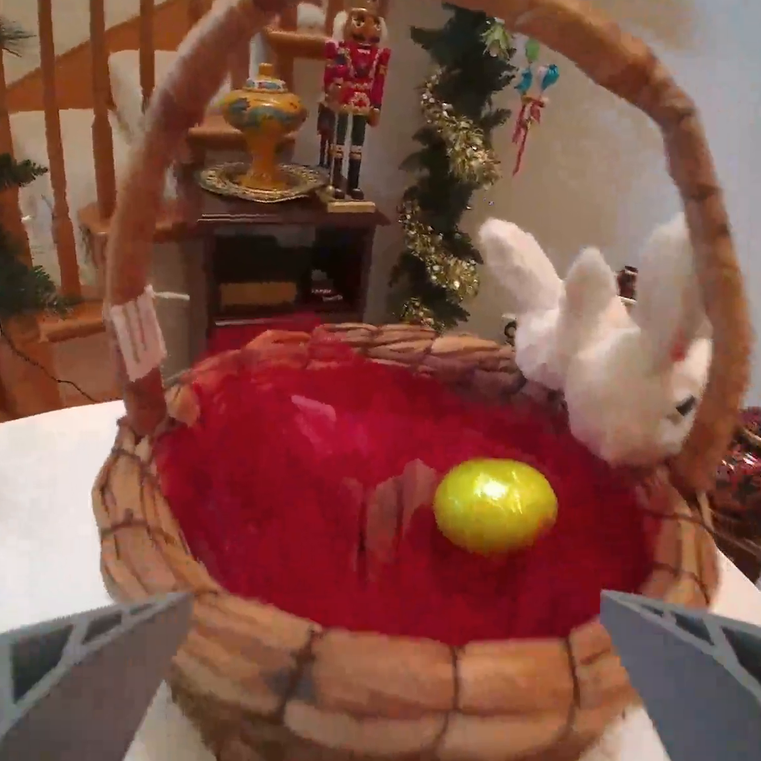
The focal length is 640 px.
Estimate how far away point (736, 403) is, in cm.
22.5
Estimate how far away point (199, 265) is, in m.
1.106
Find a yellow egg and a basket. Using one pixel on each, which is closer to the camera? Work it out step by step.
Yellow egg: at (494, 504), depth ≈ 22.4 cm
Basket: at (365, 732), depth ≈ 16.4 cm
Depths: 16.4 < 22.4
Closer: basket
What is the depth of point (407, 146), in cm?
121.3
